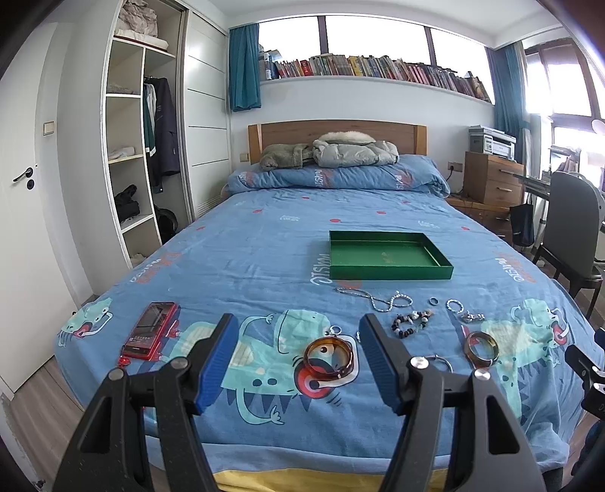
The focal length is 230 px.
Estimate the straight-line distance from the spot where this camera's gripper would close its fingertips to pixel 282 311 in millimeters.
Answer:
303

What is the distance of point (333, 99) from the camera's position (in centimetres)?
165.2

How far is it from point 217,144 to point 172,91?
66.5cm

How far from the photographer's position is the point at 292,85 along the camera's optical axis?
64.76 inches

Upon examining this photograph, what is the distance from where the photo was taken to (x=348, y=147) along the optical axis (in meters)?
1.434

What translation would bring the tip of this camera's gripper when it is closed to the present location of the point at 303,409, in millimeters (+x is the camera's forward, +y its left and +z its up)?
(121, -6, -163)

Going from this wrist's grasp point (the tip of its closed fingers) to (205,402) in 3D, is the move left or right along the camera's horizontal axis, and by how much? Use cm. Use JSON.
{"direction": "left", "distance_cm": 3.2}

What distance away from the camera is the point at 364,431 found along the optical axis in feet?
0.708

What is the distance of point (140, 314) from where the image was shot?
42.2 cm

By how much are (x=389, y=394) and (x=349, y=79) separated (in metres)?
2.191

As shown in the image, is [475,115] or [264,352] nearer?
[264,352]

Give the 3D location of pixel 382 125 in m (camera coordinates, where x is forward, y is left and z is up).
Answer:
(1.642, -0.699, 1.087)

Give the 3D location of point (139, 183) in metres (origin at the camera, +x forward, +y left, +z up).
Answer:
(1.112, 0.964, 0.430)

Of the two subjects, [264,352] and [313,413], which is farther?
[264,352]

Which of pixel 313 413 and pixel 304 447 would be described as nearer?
pixel 304 447

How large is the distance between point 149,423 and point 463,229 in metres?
1.094

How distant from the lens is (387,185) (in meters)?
1.409

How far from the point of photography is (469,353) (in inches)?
10.97

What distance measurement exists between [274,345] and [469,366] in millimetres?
323

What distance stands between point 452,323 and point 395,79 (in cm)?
208.6

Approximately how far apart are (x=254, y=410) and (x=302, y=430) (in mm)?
69

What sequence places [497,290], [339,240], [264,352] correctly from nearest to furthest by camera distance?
1. [264,352]
2. [497,290]
3. [339,240]

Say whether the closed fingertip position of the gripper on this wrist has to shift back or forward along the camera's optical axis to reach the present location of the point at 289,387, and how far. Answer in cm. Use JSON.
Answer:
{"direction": "forward", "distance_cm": 15.3}

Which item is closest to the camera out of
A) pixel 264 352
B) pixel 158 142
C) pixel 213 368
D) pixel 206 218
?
pixel 213 368

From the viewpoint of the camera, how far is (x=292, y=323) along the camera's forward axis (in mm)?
395

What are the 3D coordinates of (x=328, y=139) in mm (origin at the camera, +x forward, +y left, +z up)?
(1523, -211, 834)

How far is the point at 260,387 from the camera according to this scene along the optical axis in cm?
28.5
